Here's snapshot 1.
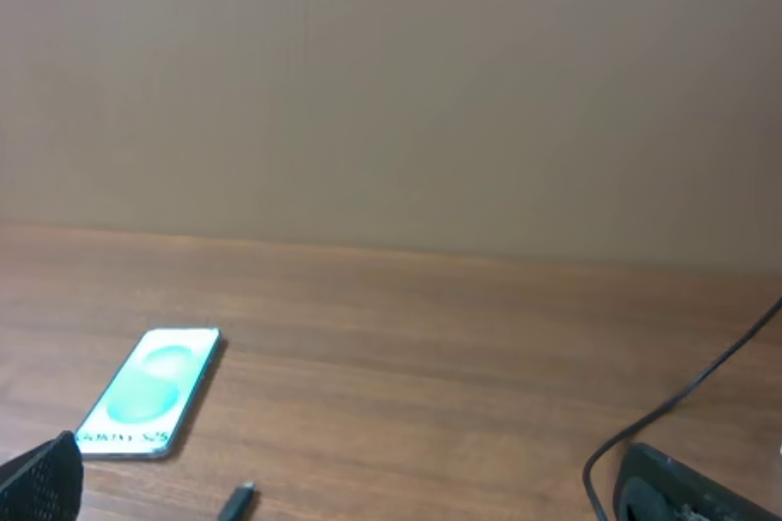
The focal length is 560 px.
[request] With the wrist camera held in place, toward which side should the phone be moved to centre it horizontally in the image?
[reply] right
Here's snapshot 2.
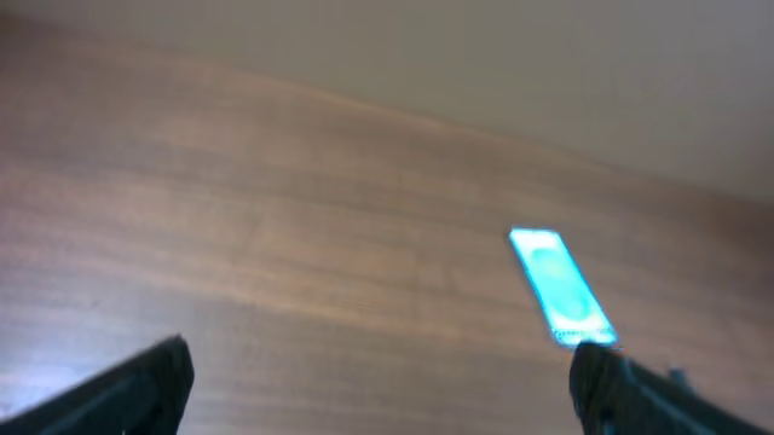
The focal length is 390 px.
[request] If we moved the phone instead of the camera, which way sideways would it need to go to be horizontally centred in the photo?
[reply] left
